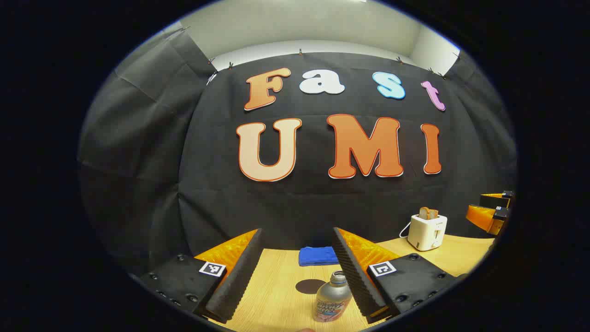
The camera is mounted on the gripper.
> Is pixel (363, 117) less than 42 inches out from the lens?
yes
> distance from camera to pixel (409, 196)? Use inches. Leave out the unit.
21.3
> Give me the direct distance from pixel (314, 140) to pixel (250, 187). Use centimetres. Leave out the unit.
33.3
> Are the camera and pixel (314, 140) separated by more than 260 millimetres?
yes
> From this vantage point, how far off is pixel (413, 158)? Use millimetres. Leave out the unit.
534
